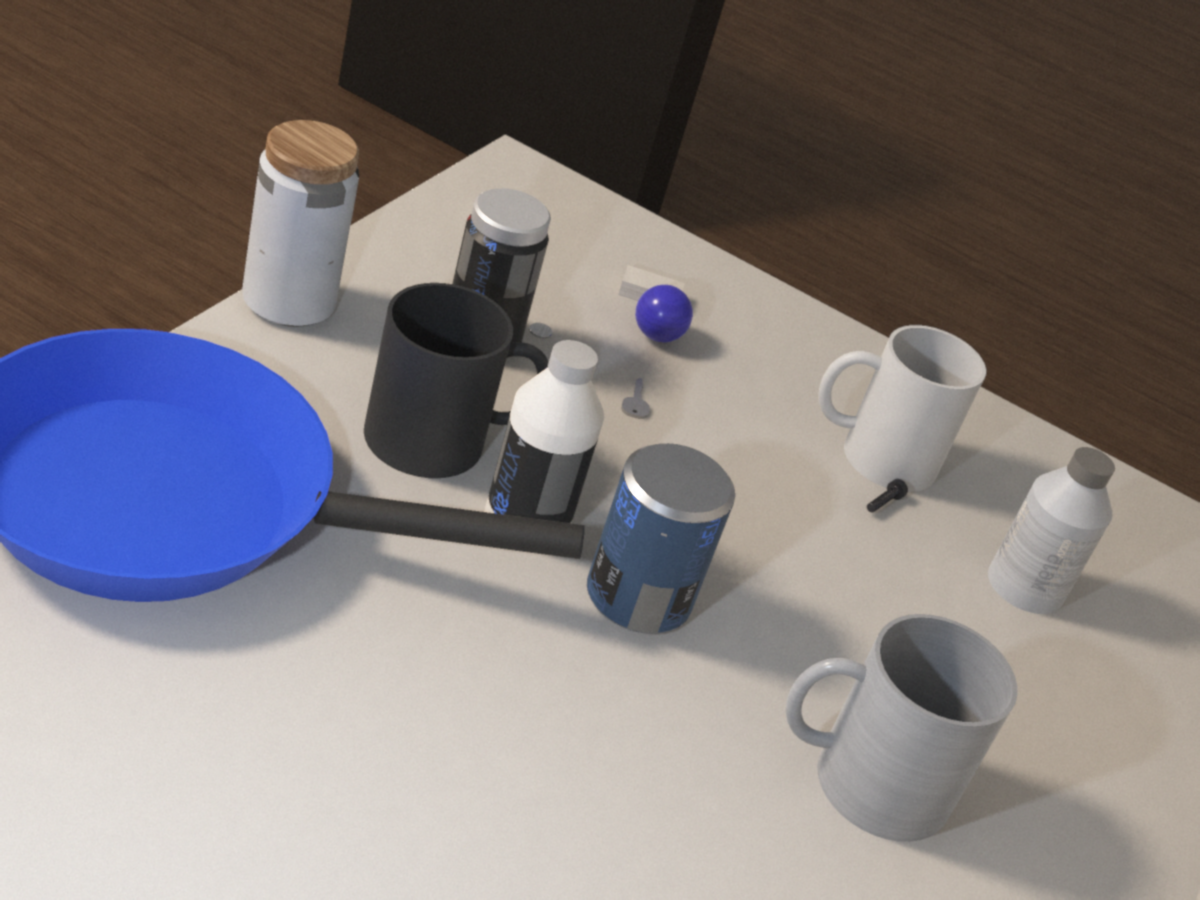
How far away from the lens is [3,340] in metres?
2.156

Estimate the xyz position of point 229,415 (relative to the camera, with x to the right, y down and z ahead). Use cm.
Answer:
(-25.6, -2.4, 119.5)

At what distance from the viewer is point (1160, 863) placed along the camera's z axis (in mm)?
1098

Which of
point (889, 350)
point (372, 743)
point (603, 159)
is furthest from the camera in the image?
point (603, 159)

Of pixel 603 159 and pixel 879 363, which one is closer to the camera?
pixel 879 363

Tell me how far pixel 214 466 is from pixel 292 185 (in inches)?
8.33

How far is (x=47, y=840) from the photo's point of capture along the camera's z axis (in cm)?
91.6

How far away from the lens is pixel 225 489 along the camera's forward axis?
1.146m

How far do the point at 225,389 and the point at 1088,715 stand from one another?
636mm

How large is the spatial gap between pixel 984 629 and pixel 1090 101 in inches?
100.36

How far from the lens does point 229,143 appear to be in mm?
2625

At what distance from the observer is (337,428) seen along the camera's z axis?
1227 mm

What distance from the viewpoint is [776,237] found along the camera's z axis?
2805 mm

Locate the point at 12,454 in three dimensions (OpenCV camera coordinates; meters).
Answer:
(-0.382, 0.003, 1.123)

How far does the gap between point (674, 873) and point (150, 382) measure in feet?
1.632

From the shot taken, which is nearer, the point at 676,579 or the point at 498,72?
the point at 676,579

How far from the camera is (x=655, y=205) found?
8.958ft
